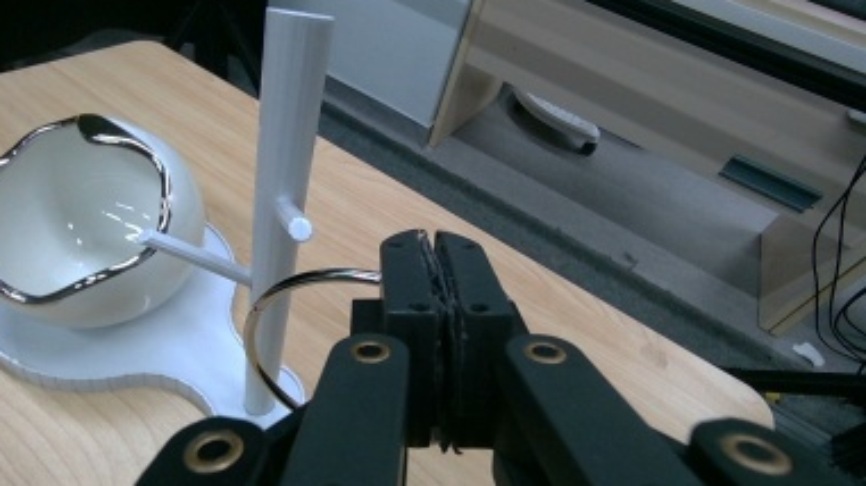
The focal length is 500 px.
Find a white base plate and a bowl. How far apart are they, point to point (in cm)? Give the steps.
White base plate: pixel (173, 348), depth: about 32.6 cm
Bowl: pixel (92, 182), depth: about 34.0 cm
Gap in the image plane: about 12.8 cm
Depth gap = 34.0 - 32.6 = 1.4 cm
Straight-line distance = sqrt(gap in the image plane^2 + depth gap^2) = sqrt(12.8^2 + 1.4^2) = 12.9 cm
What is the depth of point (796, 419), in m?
1.206
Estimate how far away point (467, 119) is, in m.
1.875
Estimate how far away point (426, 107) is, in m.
1.641
